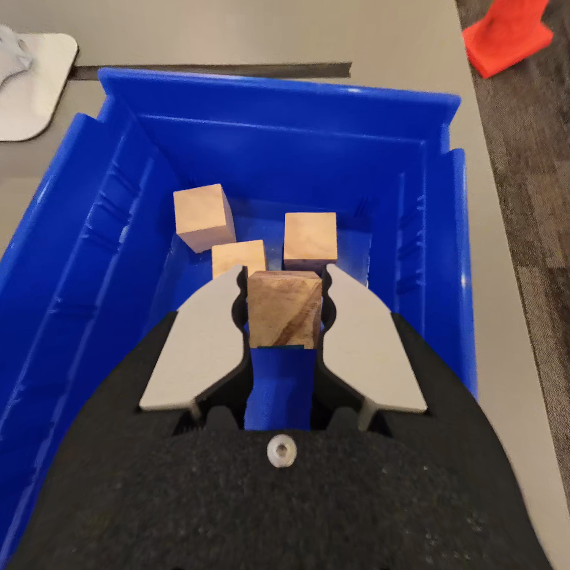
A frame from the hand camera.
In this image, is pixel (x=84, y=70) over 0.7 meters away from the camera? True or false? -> false
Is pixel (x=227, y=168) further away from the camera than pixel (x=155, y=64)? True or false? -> false
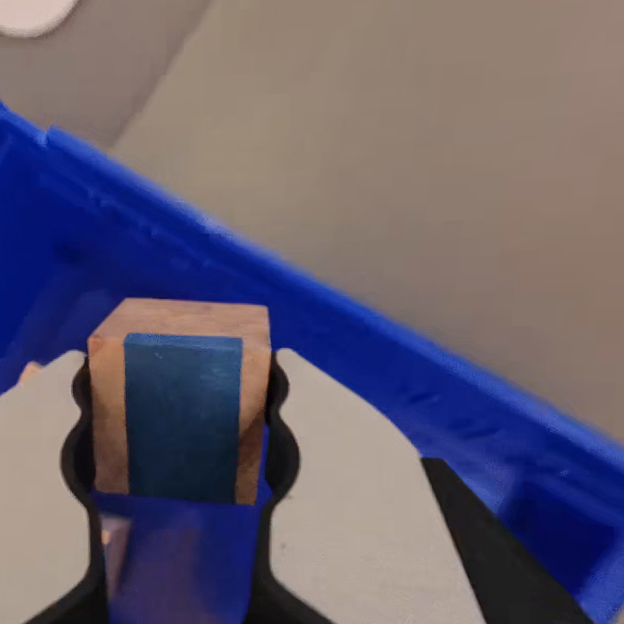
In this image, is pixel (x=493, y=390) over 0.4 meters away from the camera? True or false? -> false
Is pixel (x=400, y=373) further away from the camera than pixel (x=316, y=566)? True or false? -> true
